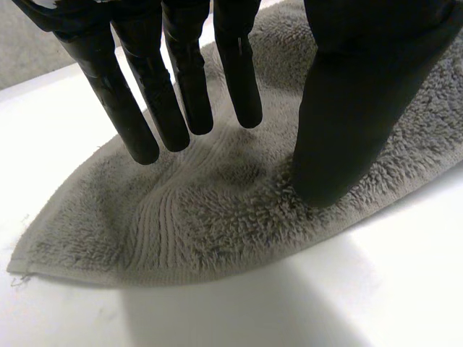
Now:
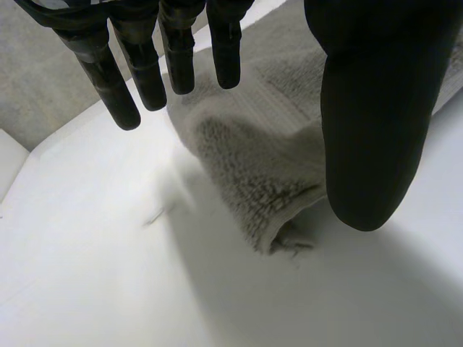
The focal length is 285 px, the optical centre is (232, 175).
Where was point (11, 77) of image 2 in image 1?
out of view
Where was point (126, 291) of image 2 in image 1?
out of view
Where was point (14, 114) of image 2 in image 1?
out of view
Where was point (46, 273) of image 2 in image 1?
out of view
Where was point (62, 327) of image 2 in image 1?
out of view
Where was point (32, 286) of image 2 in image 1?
out of view
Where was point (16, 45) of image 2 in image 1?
out of view
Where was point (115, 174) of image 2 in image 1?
out of view
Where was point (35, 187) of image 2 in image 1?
out of view
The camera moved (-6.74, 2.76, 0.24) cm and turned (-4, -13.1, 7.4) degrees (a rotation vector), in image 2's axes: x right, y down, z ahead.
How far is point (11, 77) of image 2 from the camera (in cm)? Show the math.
In image 1: out of view, so can't triangulate
Depth ≈ 59.4 cm
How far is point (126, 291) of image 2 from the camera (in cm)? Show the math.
In image 1: out of view, so can't triangulate
Depth ≈ 21.2 cm
